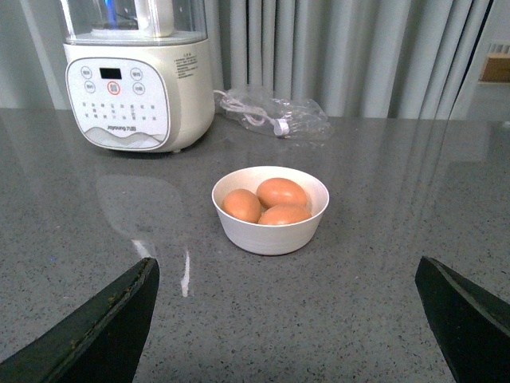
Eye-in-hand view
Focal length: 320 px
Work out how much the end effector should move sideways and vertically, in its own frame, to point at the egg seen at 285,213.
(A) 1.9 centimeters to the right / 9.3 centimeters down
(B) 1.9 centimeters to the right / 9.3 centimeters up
A
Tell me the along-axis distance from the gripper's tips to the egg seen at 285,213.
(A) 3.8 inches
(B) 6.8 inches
B
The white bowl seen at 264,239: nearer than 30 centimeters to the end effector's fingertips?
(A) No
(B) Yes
B
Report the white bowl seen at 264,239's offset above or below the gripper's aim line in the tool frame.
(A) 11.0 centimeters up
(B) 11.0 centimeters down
B
